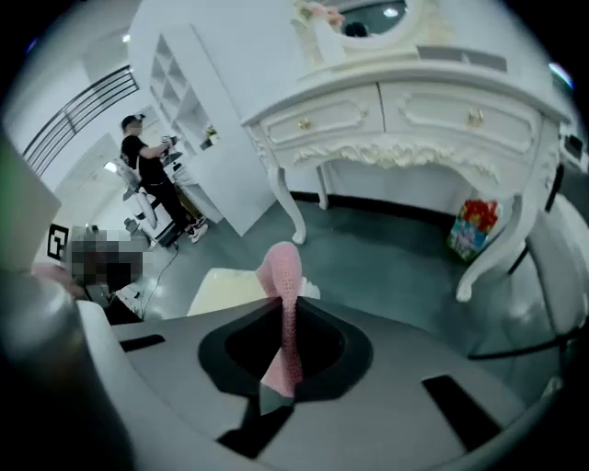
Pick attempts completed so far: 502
- From this vantage point, how far off is the cloth at <281, 272>?
- around 0.101 meters
- Any idea how far the seat at <226, 285> is from the cloth at <281, 272>?
- around 0.337 meters
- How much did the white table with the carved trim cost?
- I can't tell the table's price from a photo.
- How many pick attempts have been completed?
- 502 pick attempts
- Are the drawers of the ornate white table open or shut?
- Shut
- Find the distance between the seat at <226, 285> and the camera.
- around 0.360 meters
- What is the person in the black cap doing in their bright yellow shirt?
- The shirt is black, not yellow, and the person is standing and holding something in front of them.
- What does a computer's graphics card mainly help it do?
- Render images and video
